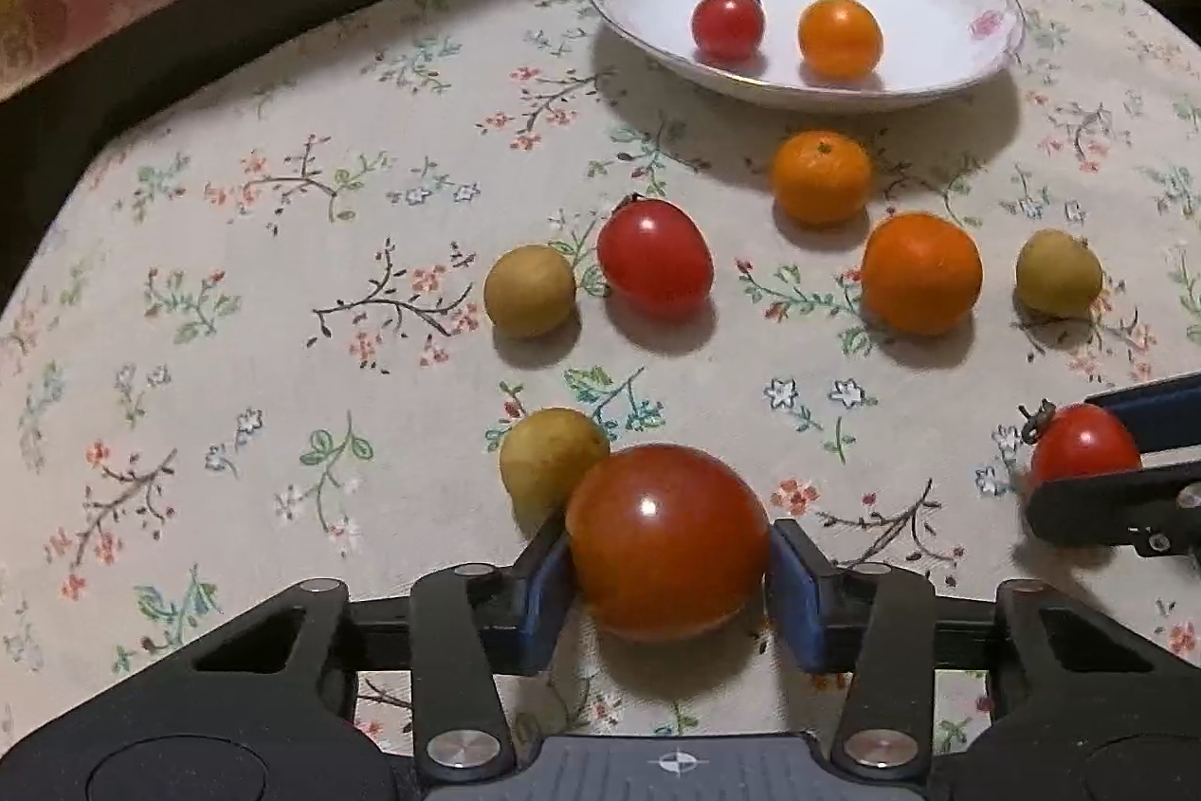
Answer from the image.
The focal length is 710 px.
With the gripper opened to 0.8 inches, will the cherry tomato @ 655,258 fit between the fingers?
[a] No
[b] Yes
a
Can you tell how far the small orange @ 923,271 is from the camera?
[a] 24 inches
[b] 13 inches
[c] 7 inches
c
Using depth, how far is the white flower-rimmed plate @ 950,19 from the red tomato @ 1082,438?
[a] 8 inches
[b] 70 inches
[c] 17 inches
[d] 34 inches
a
What's nearer the camera in this picture, the white flower-rimmed plate or the red tomato @ 1082,438?
[a] the white flower-rimmed plate
[b] the red tomato
b
